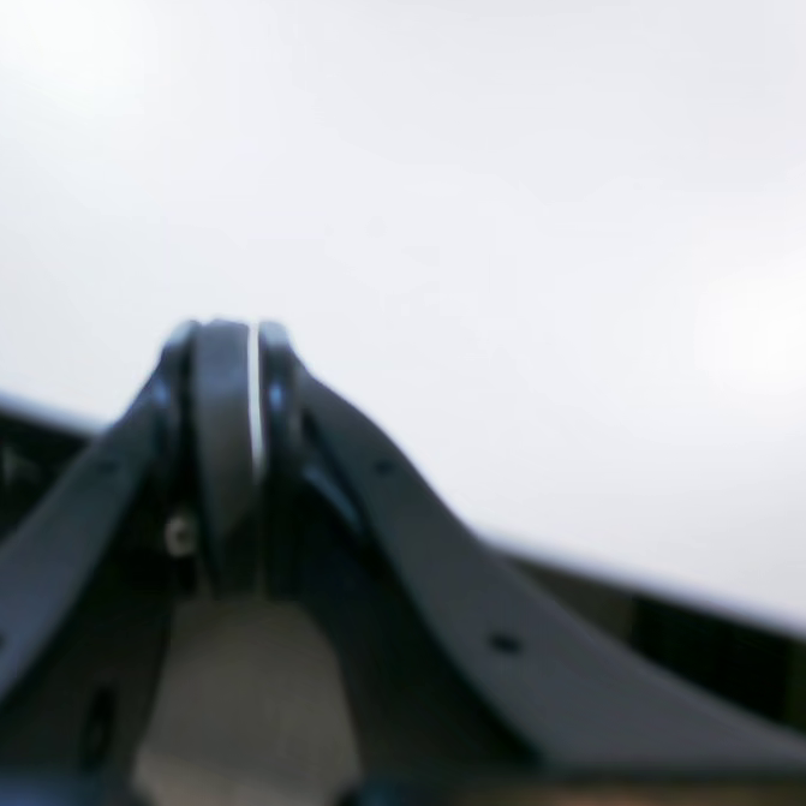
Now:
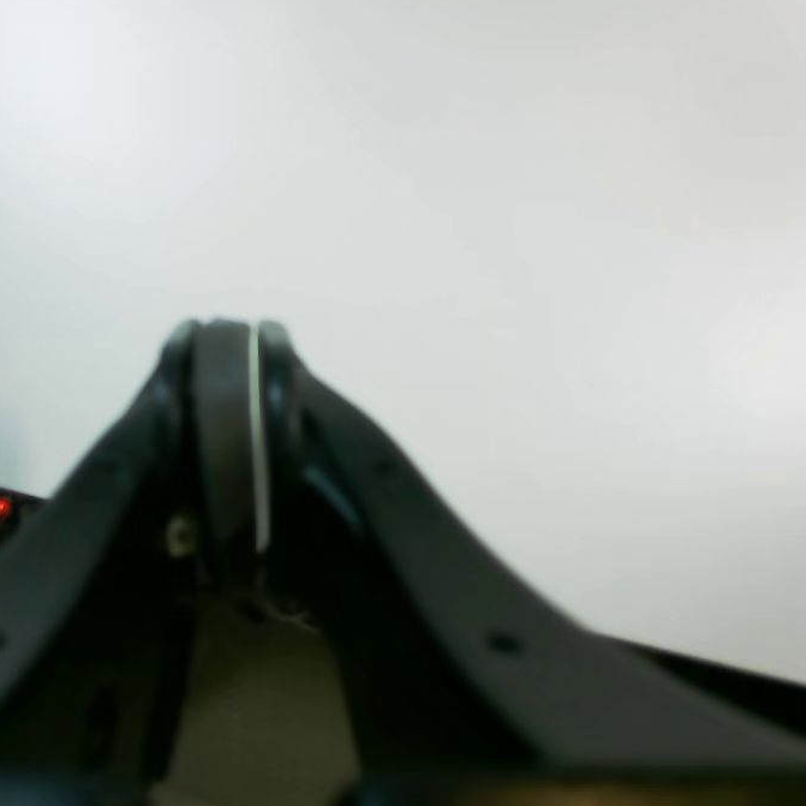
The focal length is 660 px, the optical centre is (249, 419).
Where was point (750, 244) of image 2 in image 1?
[765, 164]
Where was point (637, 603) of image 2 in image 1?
[628, 528]
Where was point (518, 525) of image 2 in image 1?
[513, 447]
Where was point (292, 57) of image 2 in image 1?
out of view
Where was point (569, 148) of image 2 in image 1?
[586, 55]
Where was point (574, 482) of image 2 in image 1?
[572, 404]
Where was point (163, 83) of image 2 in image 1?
out of view
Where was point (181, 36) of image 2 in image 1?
out of view
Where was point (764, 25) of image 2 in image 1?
out of view
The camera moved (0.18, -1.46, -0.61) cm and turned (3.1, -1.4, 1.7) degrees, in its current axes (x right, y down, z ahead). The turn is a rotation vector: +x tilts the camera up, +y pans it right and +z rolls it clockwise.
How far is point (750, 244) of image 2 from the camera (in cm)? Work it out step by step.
In image 1: (765, 164)
Lens distortion: small
With the camera's turn undone = (765, 164) rotated by (-3.1, 1.4, -1.7) degrees = (773, 184)
Parallax in y = 184 - 244 = -60 px
Pixels from centre = 184 - 419 = -235 px
Depth = (focal length * move down - pixels from centre * move ahead) / parallax = (660 * (-1.46) - (-235) * (-0.61)) / (-60) = (-963.6 - 143.35) / (-60) = -1106.95 / (-60) = 18.4 cm
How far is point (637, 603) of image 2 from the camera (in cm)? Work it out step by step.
In image 1: (628, 528)
Lens distortion: small
With the camera's turn undone = (628, 528) rotated by (-3.1, 1.4, -1.7) degrees = (657, 555)
Parallax in y = 555 - 603 = -48 px
Pixels from centre = 555 - 419 = 136 px
Depth = (focal length * move down - pixels from centre * move ahead) / parallax = (660 * (-1.46) - 136 * (-0.61)) / (-48) = (-963.6 - (-82.96)) / (-48) = -880.64 / (-48) = 18.3 cm
